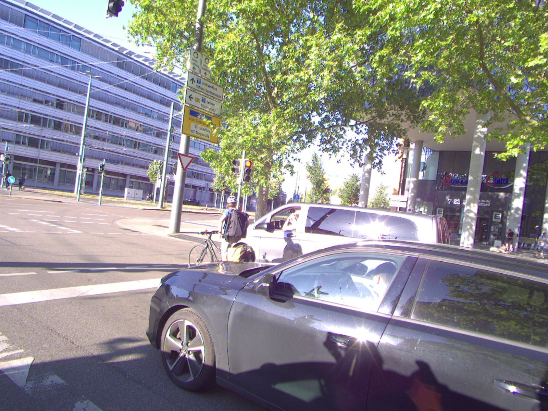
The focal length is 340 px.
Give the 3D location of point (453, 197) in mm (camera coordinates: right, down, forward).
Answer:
(18055, -792, 33409)

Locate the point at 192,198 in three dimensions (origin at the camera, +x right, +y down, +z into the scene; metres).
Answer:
(-19.10, -1.57, 80.07)

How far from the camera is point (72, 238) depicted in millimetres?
10014

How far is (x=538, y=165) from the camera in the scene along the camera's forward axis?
3242 centimetres

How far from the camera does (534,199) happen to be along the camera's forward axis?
106 feet

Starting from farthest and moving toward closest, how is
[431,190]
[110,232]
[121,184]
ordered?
1. [121,184]
2. [431,190]
3. [110,232]

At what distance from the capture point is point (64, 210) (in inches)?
775

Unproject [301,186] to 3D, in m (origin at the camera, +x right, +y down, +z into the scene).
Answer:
(4.41, -2.83, 53.19)

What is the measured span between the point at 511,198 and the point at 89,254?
33.6 meters

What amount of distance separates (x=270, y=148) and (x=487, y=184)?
2697 cm

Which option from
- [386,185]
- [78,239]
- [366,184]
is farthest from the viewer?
[386,185]

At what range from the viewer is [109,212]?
2313 cm

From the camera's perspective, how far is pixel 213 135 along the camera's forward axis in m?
15.8

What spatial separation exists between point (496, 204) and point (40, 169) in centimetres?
6274

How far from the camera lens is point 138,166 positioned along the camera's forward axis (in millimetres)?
66769

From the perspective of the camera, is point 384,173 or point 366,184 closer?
point 384,173

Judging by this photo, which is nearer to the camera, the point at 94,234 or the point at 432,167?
the point at 94,234

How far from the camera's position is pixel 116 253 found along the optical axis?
8663mm

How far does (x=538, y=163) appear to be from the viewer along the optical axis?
32.4 m

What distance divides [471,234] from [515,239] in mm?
7493

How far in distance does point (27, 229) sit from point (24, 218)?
3.68 metres

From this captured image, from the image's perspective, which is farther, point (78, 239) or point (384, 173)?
point (384, 173)

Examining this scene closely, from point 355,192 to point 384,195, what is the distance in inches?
474
